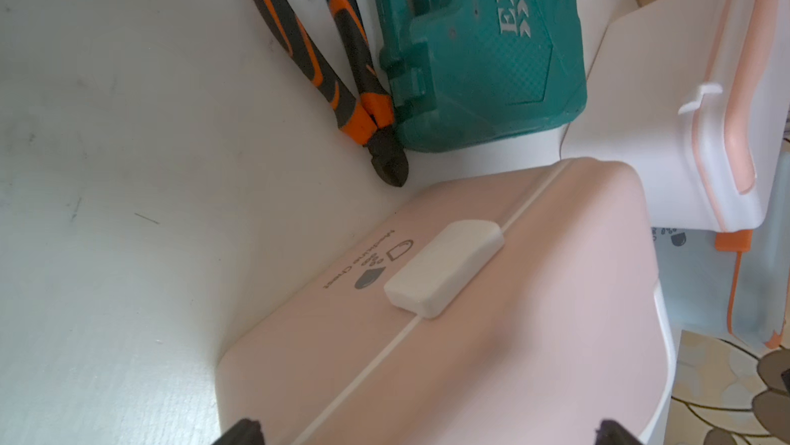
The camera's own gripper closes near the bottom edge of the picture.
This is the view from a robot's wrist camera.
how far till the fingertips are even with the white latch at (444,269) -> Around 43 mm
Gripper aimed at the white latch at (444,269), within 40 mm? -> Yes
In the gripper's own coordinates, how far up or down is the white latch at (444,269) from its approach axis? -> 26 mm up
